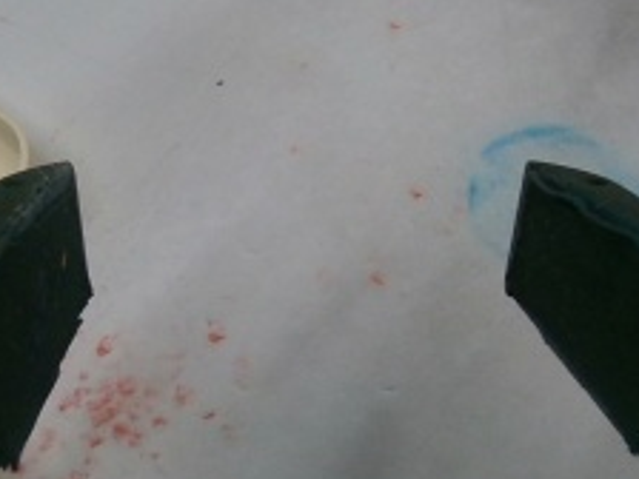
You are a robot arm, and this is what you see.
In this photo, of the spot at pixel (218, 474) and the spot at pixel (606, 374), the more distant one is the spot at pixel (218, 474).
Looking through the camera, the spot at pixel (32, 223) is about 3 inches away.
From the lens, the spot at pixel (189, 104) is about 9 inches away.
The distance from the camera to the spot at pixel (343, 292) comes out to 7 inches.
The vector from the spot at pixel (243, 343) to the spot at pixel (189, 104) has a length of 4 inches.
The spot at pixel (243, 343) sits 6 inches from the camera.
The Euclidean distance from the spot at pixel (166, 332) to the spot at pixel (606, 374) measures 5 inches.
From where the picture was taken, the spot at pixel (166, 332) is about 7 inches away.
